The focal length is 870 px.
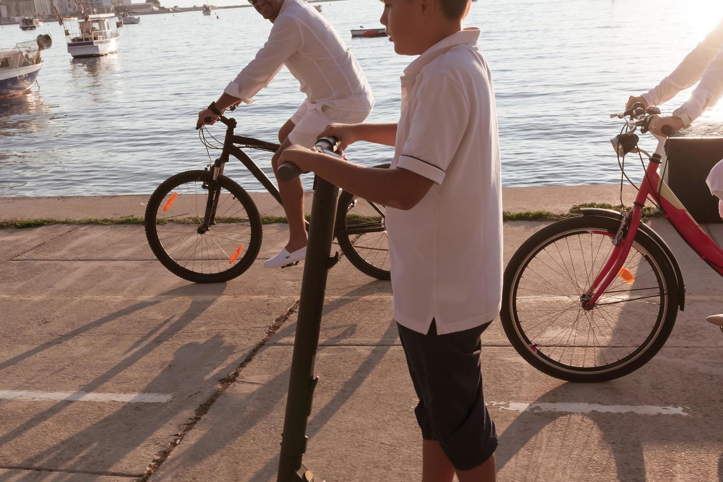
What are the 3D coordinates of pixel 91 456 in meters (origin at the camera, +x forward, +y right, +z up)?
(3.79, -1.17, -0.94)

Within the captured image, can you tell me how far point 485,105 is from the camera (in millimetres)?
2185

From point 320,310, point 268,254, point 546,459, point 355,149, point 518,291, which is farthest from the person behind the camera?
point 355,149

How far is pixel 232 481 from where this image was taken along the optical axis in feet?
11.4

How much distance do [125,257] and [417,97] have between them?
5209 millimetres

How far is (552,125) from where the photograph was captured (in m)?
26.7

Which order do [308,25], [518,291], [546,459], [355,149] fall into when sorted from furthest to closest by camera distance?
[355,149]
[308,25]
[518,291]
[546,459]

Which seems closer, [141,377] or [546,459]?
[546,459]

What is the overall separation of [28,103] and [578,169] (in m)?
37.9

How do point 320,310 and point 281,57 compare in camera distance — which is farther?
point 281,57

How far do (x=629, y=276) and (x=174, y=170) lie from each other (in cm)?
1959

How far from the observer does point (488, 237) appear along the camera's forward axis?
7.59ft

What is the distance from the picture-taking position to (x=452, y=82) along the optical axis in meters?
2.11

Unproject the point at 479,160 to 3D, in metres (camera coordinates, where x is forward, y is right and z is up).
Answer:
(2.22, 0.30, 0.21)

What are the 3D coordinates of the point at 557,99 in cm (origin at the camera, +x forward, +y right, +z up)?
(3381, 769, 555)

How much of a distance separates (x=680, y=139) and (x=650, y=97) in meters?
3.08

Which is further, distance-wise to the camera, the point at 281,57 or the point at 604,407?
the point at 281,57

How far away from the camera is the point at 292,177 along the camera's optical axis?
2.15 meters

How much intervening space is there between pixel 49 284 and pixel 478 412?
4686mm

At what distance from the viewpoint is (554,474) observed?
133 inches

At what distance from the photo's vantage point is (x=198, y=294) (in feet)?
19.6

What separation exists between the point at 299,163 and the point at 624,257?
2225mm

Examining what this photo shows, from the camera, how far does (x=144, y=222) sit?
683cm
